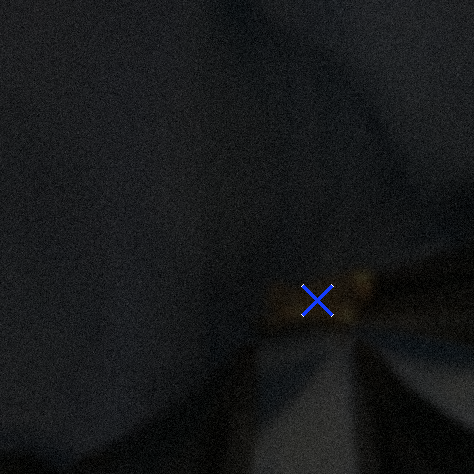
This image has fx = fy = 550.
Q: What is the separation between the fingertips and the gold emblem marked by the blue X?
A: roughly 1.6cm
